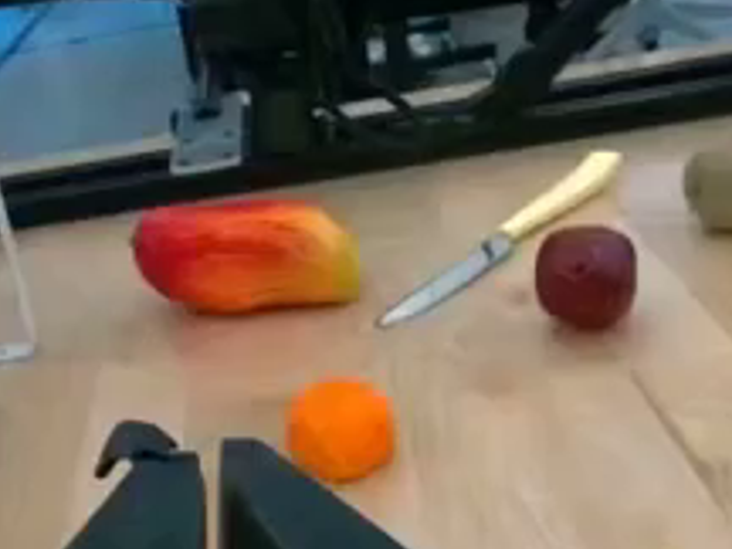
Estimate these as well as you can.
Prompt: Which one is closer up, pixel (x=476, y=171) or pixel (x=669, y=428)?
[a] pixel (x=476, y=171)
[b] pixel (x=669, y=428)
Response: b

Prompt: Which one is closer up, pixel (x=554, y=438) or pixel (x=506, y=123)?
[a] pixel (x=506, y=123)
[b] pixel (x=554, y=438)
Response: b

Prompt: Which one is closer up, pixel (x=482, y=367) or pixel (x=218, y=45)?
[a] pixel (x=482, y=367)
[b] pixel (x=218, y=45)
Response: a

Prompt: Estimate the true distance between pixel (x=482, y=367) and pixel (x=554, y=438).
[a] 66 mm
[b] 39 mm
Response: a

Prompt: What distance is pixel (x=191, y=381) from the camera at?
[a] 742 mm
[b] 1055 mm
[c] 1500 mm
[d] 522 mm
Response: d

